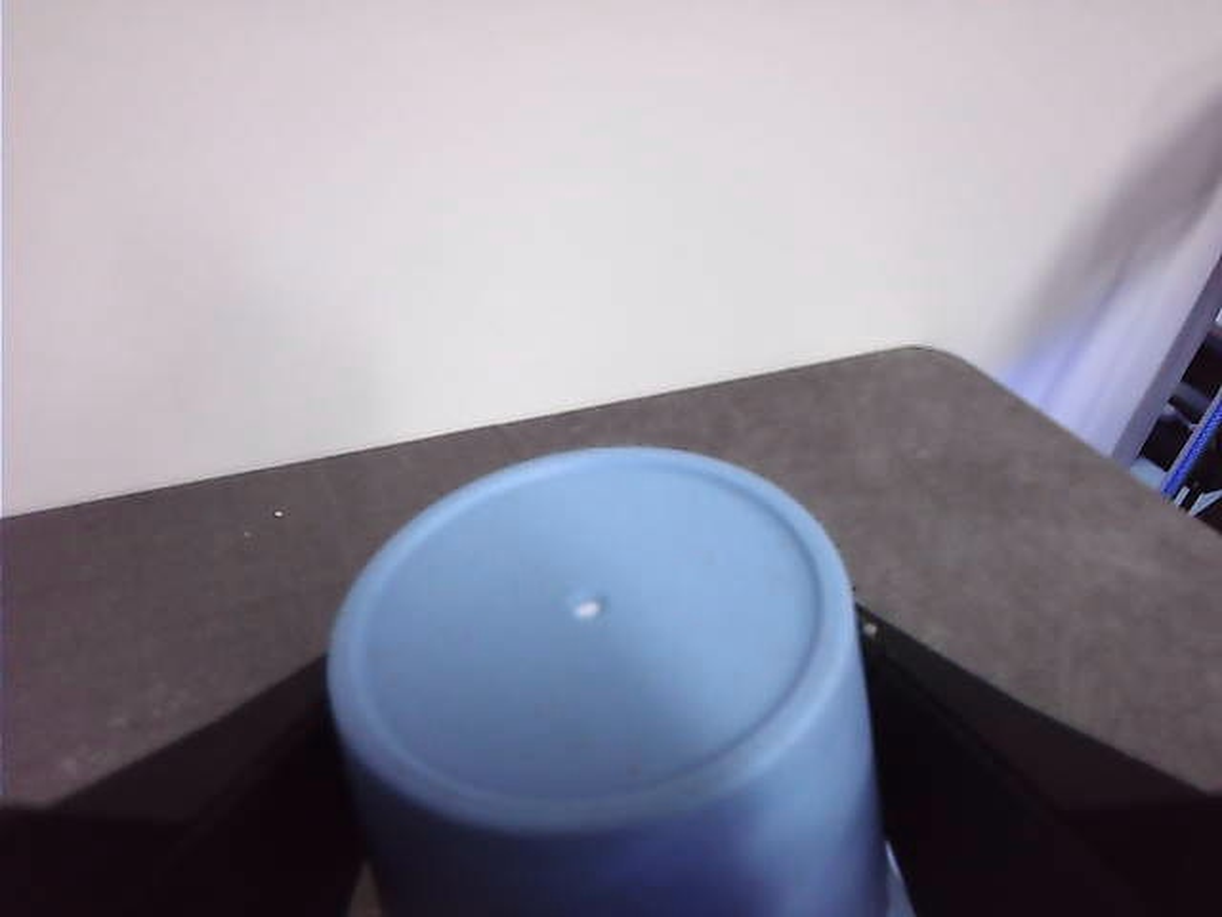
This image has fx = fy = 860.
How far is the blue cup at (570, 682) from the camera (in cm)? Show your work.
Real size ≈ 5.5 cm
Edges: (329, 682), (862, 682)
Size in the image = 862 - 329 = 533 px
Depth = focal length × real size / size in the image = 860 × 5.5 / 533 = 8.9 cm
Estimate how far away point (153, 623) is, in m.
0.575
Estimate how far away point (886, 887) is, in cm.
10.4
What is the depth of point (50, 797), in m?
0.474
